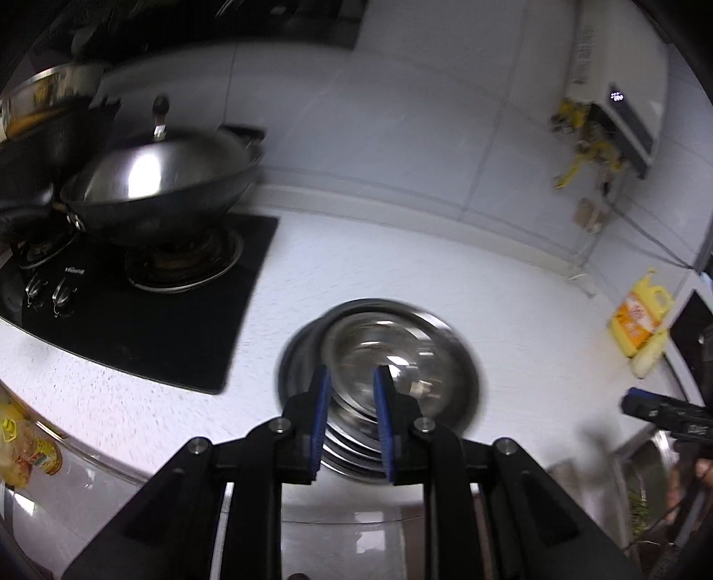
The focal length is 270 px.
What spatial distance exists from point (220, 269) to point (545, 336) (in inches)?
23.20

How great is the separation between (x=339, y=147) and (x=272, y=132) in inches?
5.88

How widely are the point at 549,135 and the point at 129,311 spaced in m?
0.95

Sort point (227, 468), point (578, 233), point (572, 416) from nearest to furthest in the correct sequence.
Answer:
point (227, 468), point (572, 416), point (578, 233)

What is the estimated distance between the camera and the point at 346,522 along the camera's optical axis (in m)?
0.17

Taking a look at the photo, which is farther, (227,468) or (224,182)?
(224,182)

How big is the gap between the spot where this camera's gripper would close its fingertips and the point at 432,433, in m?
0.06

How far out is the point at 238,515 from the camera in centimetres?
4.4

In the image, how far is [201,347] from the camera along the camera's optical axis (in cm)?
27.1

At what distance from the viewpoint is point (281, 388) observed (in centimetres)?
25.7

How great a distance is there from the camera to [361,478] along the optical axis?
19.6 cm

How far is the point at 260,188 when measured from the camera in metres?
0.56

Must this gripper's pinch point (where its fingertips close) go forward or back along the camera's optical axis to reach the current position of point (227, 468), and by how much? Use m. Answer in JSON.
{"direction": "back", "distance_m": 0.067}

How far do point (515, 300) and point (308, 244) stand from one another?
0.44 meters

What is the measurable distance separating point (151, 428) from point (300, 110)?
1.932 feet

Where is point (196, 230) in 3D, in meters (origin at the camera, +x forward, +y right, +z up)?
(0.296, -0.196, 0.088)

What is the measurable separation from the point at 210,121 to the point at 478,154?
619mm

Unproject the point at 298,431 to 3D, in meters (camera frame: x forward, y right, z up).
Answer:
(0.079, -0.017, -0.041)

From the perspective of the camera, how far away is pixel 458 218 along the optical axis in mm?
654

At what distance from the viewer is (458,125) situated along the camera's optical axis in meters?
0.49

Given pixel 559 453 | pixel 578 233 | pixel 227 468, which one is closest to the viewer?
pixel 227 468

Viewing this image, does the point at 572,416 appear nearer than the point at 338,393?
No

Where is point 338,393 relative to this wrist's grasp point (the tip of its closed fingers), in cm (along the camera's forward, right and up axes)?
(9.0, -1.2, -4.2)

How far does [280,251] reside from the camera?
44.9 cm

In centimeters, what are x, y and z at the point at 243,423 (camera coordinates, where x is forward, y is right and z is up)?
(22.4, -10.2, -11.3)

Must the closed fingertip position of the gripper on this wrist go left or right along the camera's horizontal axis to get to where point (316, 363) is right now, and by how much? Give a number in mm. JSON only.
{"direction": "left", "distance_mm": 34}

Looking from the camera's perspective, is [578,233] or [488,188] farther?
[578,233]
